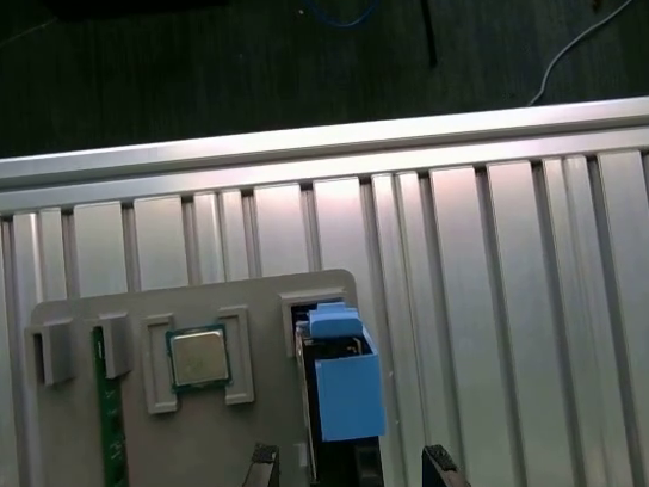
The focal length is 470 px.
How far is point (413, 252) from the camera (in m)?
0.31
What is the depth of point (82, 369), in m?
0.29
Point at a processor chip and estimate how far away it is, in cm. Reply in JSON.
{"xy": [196, 349], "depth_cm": 28.2}
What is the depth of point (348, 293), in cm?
30.0
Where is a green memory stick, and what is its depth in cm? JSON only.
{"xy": [109, 388], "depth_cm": 27.7}
